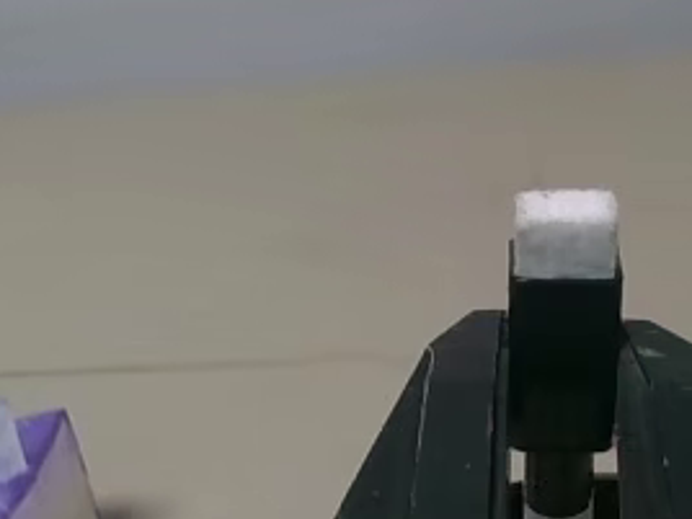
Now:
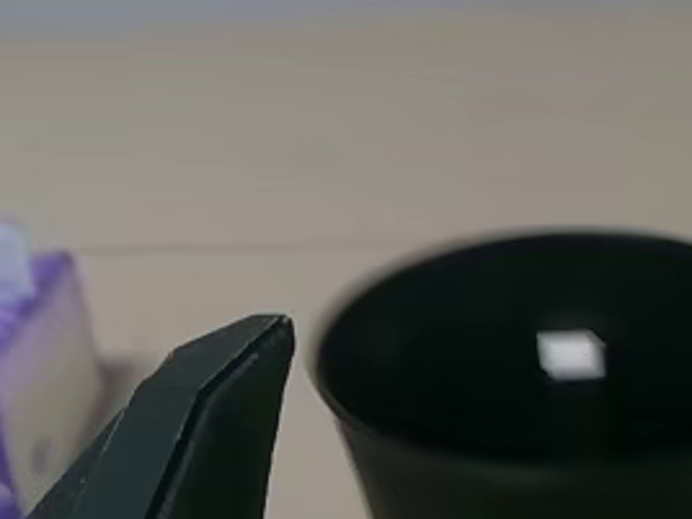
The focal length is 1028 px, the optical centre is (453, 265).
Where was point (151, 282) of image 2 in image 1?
[153, 407]
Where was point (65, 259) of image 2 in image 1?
[60, 419]
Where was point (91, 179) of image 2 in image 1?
[92, 280]
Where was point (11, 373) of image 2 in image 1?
out of view
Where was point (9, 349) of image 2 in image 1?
out of view
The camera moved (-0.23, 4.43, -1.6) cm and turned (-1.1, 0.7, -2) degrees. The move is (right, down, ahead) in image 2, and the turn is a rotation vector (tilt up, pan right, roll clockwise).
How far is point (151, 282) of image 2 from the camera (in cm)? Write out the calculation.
In image 1: (153, 407)
Lens distortion: small
Corrected for the turn = (153, 407) rotated by (1.1, -0.7, 2) degrees = (136, 377)
Parallax in y = 377 - 282 = 95 px
Pixels from centre = 377 - 265 = 112 px
Depth = (focal length × move down - pixels from centre × move ahead) / parallax = (1028 × 4.43 - 112 × (-1.6)) / 95 = (4554.04 - (-179.2)) / 95 = 4733.24 / 95 = 49.8 cm
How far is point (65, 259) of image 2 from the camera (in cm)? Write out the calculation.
In image 1: (60, 419)
Lens distortion: small
Corrected for the turn = (60, 419) rotated by (1.1, -0.7, 2) degrees = (42, 386)
Parallax in y = 386 - 259 = 127 px
Pixels from centre = 386 - 265 = 121 px
Depth = (focal length × move down - pixels from centre × move ahead) / parallax = (1028 × 4.43 - 121 × (-1.6)) / 127 = (4554.04 - (-193.6)) / 127 = 4747.64 / 127 = 37.4 cm
